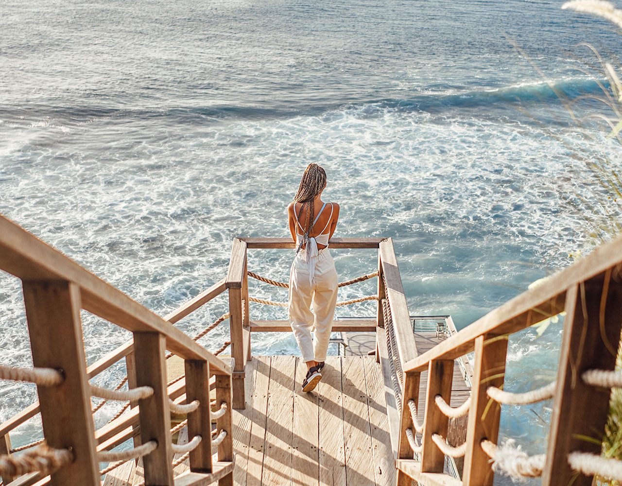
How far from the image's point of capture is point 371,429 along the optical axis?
4098 millimetres

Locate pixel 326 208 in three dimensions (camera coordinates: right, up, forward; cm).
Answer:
(10, 23, 405)

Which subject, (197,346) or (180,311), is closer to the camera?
(197,346)

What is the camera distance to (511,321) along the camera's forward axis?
130cm

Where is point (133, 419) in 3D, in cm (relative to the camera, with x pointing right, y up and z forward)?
(-71, -70, 238)

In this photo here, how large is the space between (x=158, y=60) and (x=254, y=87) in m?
6.81

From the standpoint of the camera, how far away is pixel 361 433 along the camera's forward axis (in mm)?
4066

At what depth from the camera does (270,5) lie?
4091cm

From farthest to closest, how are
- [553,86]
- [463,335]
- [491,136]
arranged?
[491,136] → [463,335] → [553,86]

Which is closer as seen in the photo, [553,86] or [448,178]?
[553,86]

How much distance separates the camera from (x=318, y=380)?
14.3ft

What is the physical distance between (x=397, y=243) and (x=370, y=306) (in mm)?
2518

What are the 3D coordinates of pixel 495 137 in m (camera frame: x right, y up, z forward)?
(6.26, 3.58, 20.23)

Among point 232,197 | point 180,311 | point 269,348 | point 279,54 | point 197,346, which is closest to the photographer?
point 197,346

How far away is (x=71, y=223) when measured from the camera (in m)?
14.8

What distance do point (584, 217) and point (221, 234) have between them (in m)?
13.6

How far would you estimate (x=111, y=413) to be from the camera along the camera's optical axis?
1021cm

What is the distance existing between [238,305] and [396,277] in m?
1.09

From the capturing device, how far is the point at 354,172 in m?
17.7

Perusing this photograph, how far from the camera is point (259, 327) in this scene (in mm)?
4879

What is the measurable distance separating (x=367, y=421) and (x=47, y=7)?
41841mm

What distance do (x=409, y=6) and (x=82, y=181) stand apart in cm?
3235

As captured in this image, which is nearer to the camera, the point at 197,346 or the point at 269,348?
the point at 197,346
